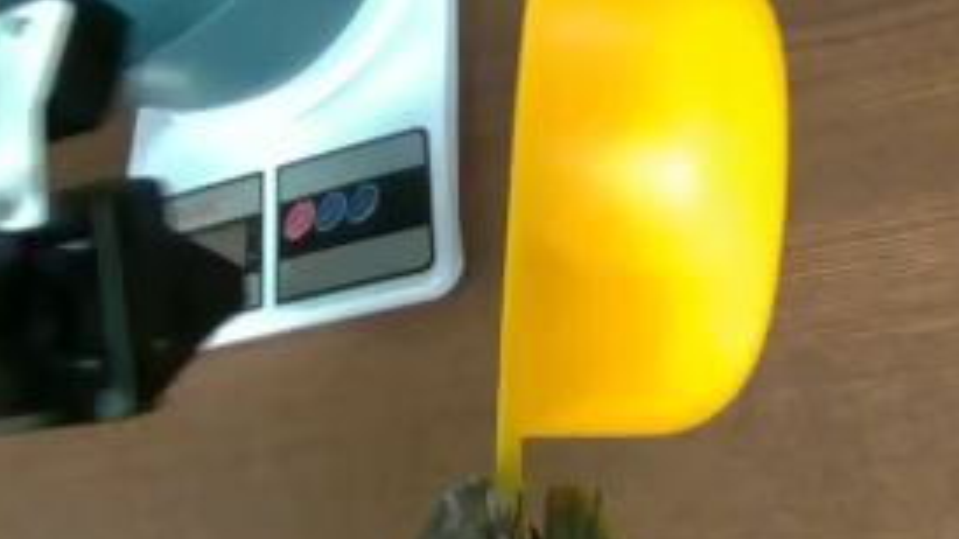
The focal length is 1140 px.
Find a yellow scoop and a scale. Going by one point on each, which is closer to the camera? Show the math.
Yellow scoop: at (656, 110), depth ~ 9.8 cm
Scale: at (306, 173), depth ~ 43.8 cm
Compare the depths: 9.8 < 43.8
Closer to the camera: yellow scoop
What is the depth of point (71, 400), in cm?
31.4
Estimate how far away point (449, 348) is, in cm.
40.0
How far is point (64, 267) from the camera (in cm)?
31.2
